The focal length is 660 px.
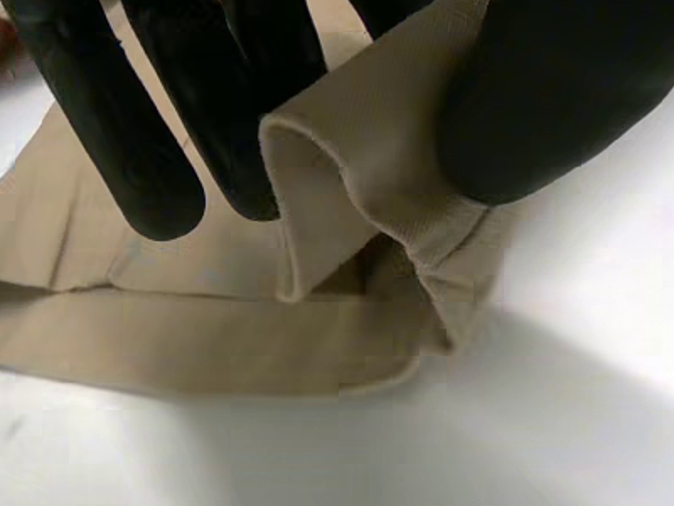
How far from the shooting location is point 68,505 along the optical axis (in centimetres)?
17.9

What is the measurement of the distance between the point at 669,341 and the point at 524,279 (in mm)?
38

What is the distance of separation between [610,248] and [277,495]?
10.5 centimetres

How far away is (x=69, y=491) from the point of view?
182 mm

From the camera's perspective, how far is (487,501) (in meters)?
0.15

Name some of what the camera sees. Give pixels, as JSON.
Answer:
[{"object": "tan hem", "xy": [356, 240]}]

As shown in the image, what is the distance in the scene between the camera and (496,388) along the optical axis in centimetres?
16.1

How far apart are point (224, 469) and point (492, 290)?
83mm

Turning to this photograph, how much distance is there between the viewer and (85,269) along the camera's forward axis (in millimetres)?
232

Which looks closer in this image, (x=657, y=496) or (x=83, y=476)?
(x=657, y=496)

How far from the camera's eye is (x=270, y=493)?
16.4 centimetres

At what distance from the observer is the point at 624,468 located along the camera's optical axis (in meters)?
0.14

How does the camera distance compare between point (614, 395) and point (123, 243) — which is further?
point (123, 243)

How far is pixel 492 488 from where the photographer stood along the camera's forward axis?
0.487 feet

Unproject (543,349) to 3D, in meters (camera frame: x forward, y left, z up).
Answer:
(0.162, -0.051, -0.024)

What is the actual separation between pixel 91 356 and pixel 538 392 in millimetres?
134

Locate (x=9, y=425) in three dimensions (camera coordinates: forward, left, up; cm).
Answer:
(20.2, 9.9, -5.2)

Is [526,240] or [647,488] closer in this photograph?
[647,488]
